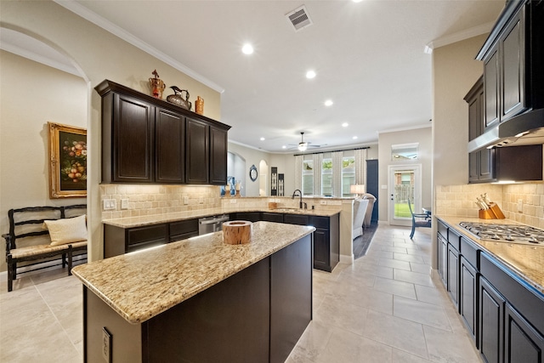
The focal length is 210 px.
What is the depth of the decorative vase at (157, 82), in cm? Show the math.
Edges: (155, 69), (160, 99)
True size: about 40.2 cm
Size in the image = sqrt((160 - 155)^2 + (99 - 69)^2) = 30 px
Distance from the camera = focal length * true size / size in the image = 210 * 40.2 / 30 = 281.4 cm
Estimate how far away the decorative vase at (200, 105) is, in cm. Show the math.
Edges: (199, 96), (198, 114)
True size: about 28.7 cm
Size in the image = sqrt((199 - 198)^2 + (114 - 96)^2) = 18 px
Distance from the camera = focal length * true size / size in the image = 210 * 28.7 / 18 = 334.8 cm
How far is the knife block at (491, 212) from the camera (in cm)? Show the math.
Edges: (478, 216), (505, 216)
True size: about 30.6 cm
Size in the image = 505 - 478 = 27 px
Distance from the camera = focal length * true size / size in the image = 210 * 30.6 / 27 = 238.0 cm
